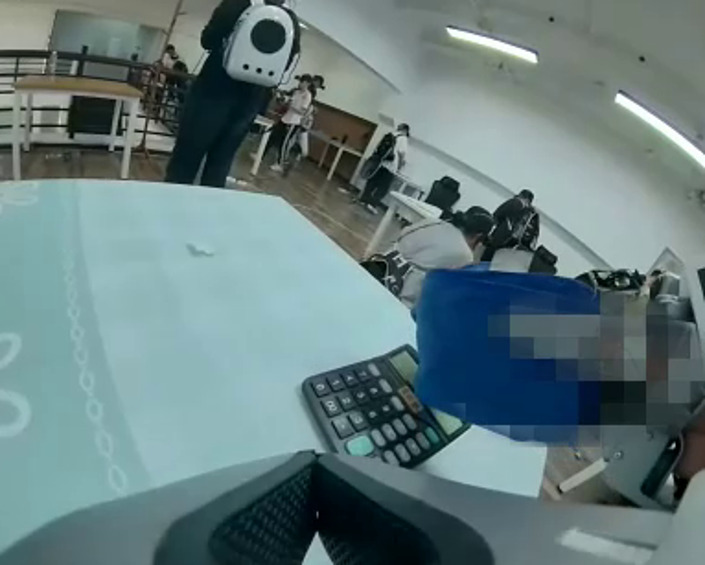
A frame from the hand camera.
Q: Can the camera see the calculator right now? Yes or no?
A: Yes
Q: Next, the distance between point (404, 72) and the cloth located at (505, 348). In m, please.
A: 5.67
